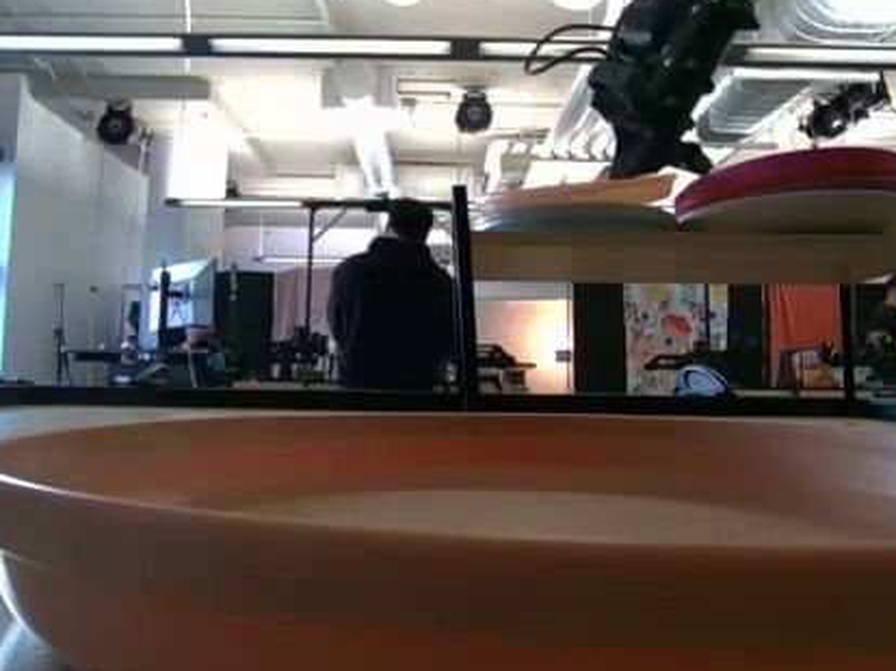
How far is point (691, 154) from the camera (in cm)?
75.8
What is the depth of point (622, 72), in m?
0.641
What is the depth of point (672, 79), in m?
0.688
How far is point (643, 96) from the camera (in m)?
0.648
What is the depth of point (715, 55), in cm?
68.9
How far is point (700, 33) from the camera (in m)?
0.685
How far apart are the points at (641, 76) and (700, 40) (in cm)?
9.9
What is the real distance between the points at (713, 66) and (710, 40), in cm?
2.5
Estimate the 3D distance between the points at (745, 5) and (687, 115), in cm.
10.9
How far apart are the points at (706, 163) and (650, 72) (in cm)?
11.3
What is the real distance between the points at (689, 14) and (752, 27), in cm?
6.0
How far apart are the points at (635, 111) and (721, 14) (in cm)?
12.4
